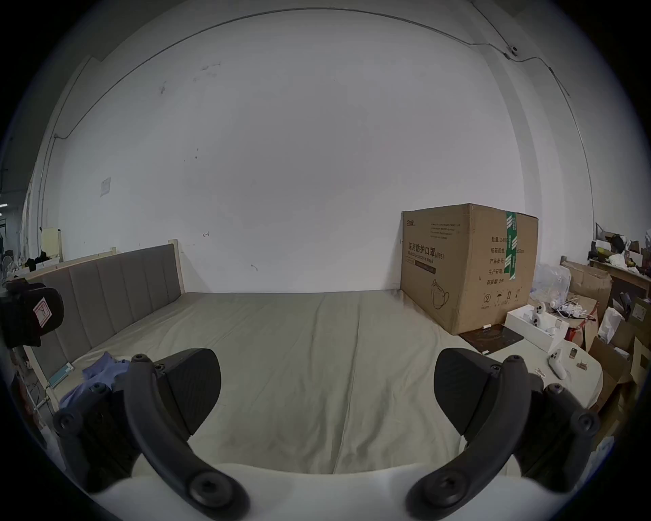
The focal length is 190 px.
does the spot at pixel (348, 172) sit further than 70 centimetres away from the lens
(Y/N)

Y

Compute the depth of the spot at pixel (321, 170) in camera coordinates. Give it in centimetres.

around 104.7 centimetres

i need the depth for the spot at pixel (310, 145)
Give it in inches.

around 39.9 inches

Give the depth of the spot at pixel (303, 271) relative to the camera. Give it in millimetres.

around 1159 millimetres

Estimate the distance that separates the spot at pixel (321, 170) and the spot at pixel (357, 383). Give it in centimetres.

around 104.9 centimetres

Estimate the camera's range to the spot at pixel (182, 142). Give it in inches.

around 37.8 inches

